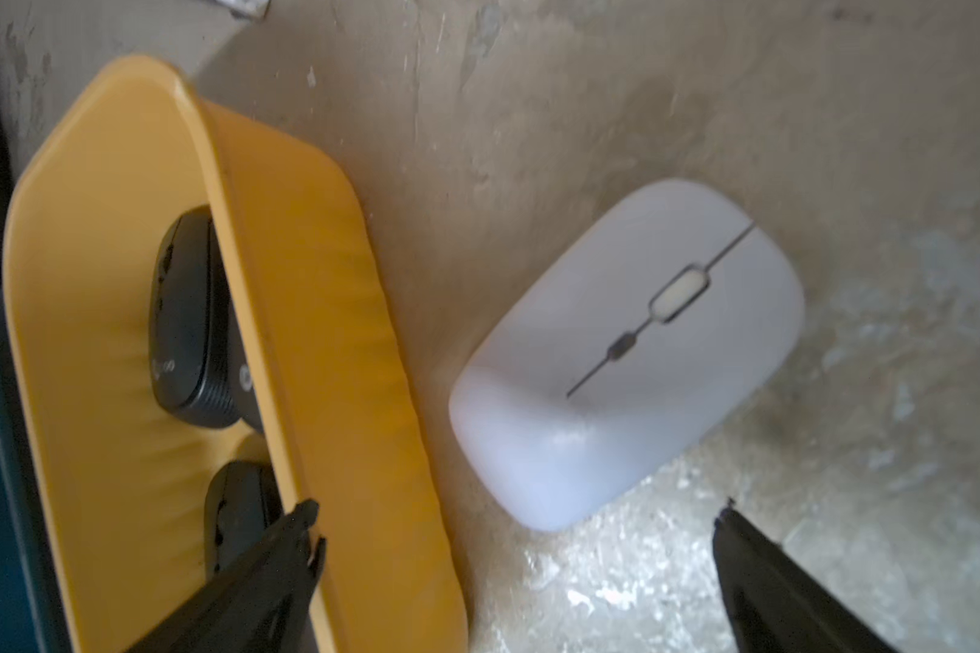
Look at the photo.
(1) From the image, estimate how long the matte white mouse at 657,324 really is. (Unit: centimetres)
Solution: about 10.5 cm
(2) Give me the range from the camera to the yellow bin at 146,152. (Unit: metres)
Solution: about 0.160 m
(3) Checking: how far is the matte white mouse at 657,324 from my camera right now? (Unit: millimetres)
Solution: about 103 mm
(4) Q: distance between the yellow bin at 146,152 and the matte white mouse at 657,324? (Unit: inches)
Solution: about 7.7 in
